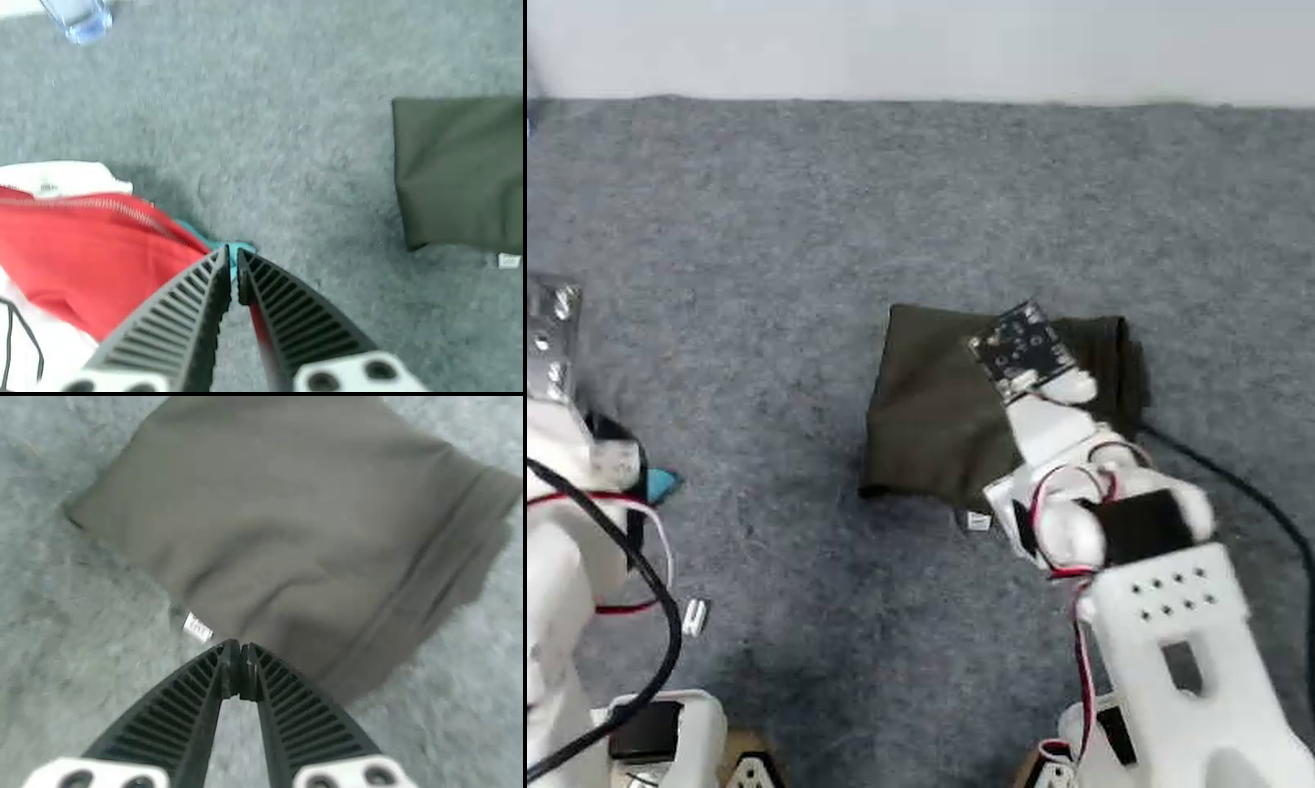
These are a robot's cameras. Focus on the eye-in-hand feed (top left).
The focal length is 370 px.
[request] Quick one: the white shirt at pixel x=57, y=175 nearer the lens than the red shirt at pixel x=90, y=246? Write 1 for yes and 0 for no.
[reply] 0
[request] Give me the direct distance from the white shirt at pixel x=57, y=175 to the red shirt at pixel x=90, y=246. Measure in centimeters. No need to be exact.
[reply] 11 centimeters
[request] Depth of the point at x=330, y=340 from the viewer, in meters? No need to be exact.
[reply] 0.09 meters
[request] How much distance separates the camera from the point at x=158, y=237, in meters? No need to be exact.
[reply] 0.28 meters
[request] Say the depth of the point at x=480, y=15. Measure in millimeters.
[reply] 402 millimeters
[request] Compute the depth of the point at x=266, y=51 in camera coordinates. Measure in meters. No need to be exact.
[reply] 0.41 meters
